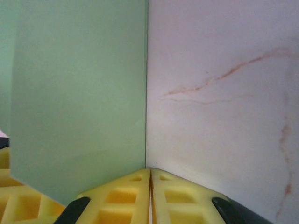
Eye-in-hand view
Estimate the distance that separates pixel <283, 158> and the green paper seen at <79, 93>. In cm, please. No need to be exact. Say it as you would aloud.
six centimetres
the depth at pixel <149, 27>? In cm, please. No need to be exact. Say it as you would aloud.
six centimetres
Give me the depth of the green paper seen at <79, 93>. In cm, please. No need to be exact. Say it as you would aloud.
six centimetres
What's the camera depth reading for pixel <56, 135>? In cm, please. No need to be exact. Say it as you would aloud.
six centimetres
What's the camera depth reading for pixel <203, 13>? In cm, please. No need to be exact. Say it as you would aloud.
five centimetres
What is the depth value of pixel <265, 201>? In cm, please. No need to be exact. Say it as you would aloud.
five centimetres
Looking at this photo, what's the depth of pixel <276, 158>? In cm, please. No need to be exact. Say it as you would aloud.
five centimetres
